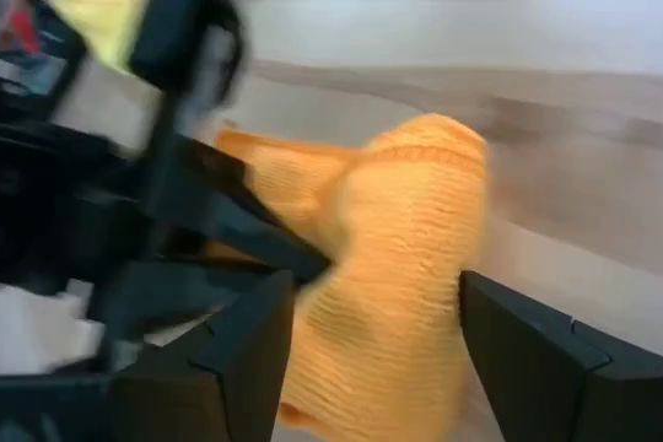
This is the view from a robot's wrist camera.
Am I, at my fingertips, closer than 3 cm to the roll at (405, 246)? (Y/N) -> Y
